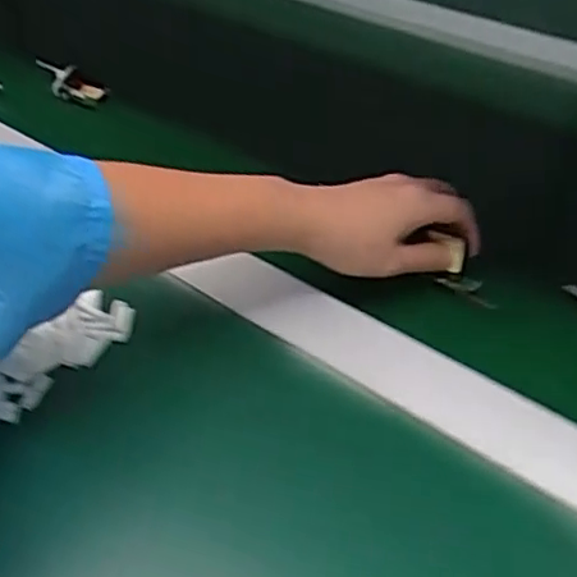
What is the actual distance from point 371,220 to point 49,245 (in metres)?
0.197

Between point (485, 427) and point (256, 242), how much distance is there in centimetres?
17.0

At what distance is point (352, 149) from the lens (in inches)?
38.01

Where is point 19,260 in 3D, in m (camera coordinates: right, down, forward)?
(-0.125, -0.013, 0.350)

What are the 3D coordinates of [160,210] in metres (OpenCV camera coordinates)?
(-0.072, -0.044, 0.428)

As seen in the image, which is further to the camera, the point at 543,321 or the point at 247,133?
the point at 247,133

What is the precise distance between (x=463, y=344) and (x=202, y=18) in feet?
2.117

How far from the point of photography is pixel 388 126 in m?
0.877

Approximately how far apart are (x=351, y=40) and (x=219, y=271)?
1.705ft

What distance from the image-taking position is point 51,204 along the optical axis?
1.156 feet

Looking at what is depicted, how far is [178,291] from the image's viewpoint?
48.5 centimetres

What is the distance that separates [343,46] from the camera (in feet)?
3.079

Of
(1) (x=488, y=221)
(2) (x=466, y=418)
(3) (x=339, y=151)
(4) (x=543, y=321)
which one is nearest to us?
(2) (x=466, y=418)

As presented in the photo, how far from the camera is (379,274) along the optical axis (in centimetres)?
48.4

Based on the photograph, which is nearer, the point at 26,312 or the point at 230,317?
the point at 26,312

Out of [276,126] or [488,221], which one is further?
[276,126]

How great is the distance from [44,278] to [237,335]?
0.145 m

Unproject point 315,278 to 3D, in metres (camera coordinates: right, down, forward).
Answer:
(0.017, -0.007, 0.497)

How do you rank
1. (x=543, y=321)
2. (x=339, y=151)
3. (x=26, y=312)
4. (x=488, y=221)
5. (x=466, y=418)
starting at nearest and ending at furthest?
(x=26, y=312) < (x=466, y=418) < (x=543, y=321) < (x=488, y=221) < (x=339, y=151)

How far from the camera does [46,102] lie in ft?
2.342

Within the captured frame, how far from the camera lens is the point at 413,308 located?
519 millimetres

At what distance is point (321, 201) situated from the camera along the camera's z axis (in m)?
0.470

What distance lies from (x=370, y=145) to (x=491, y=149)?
179mm
